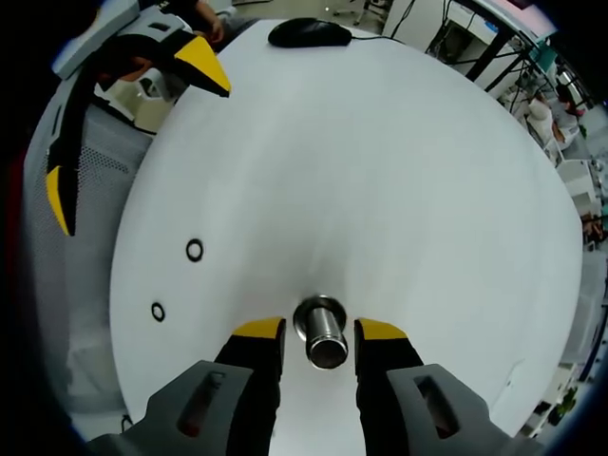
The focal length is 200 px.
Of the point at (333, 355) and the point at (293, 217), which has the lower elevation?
The point at (293, 217)
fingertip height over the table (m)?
0.016 m
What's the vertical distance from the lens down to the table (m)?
0.148 m
